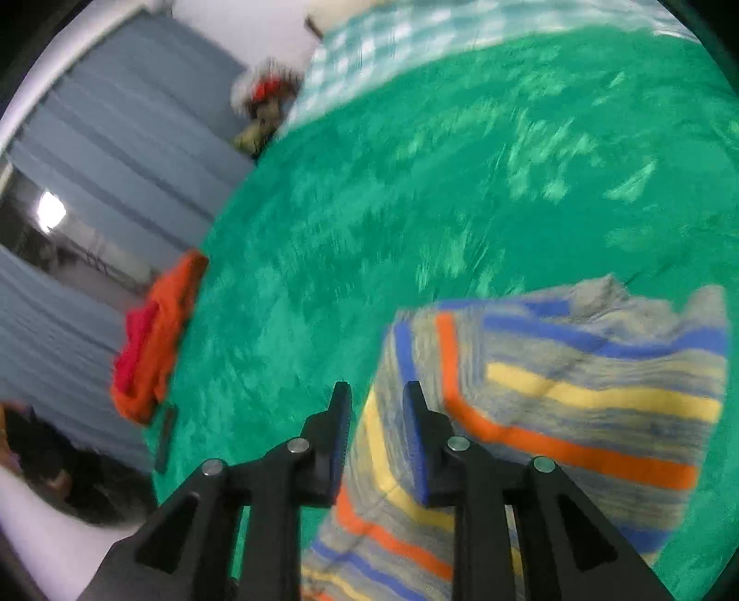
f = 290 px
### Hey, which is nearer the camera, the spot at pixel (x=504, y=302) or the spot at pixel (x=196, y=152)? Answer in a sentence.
The spot at pixel (x=504, y=302) is closer.

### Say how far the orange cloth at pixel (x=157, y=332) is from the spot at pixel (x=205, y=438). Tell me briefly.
~45.1 centimetres

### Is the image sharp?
No, it's rather soft and blurry.

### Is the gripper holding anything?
The open gripper is over the striped fabric, but it doesn't clearly have a grip on it.

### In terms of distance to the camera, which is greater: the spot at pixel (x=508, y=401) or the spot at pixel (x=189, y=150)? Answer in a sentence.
I'd go with the spot at pixel (x=189, y=150).

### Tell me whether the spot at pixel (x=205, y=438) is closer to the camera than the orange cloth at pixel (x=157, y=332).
Yes.

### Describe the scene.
A black two-fingered gripper reaches over a green, bed-like surface towards a grey fabric item with blue, yellow and orange stripes. A bright orange and red bundle of cloth lies near the left edge of the surface. Grey panels and a small bright light are visible farther left, and the view is tilted.

